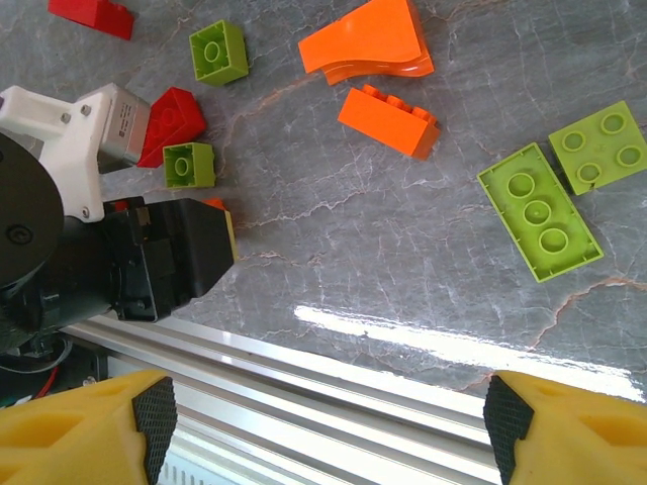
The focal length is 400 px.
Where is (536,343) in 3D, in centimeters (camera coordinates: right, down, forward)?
(11.4, 5.7, 21.4)

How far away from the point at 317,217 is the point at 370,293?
0.061m

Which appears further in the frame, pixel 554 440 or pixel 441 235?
pixel 441 235

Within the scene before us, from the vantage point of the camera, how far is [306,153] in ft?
0.870

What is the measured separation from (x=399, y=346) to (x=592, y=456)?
19.5 cm

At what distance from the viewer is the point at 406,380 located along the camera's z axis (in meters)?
0.251

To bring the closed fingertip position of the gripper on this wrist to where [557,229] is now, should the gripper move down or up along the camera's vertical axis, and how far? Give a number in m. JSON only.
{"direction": "up", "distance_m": 0.040}

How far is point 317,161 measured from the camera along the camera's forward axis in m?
0.262

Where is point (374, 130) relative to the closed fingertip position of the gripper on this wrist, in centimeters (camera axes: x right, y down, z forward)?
(2.5, -9.3, 11.7)

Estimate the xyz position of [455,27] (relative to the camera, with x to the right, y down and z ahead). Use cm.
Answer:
(7.0, -11.6, 21.5)

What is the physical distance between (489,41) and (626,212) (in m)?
0.111

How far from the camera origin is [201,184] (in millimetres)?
289

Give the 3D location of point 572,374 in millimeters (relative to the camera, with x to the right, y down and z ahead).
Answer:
(130, 72, 207)

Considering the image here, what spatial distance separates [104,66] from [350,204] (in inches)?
10.50

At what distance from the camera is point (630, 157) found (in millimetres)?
171

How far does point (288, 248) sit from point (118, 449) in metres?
0.213

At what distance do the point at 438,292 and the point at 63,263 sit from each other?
197mm

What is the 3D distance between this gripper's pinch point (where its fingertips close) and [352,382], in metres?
0.188

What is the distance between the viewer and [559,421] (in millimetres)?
66

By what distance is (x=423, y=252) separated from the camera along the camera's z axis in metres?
0.237

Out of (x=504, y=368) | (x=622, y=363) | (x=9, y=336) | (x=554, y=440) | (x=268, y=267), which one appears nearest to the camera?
(x=554, y=440)

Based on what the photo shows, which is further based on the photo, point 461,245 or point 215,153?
point 215,153

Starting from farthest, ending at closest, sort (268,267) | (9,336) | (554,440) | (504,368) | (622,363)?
(268,267) > (504,368) > (622,363) > (9,336) > (554,440)

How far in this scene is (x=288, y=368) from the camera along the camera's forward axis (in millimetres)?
294

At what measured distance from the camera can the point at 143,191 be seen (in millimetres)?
343

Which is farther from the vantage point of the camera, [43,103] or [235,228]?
[235,228]

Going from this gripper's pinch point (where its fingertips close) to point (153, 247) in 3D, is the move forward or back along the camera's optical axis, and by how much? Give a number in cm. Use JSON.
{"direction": "forward", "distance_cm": 10.8}
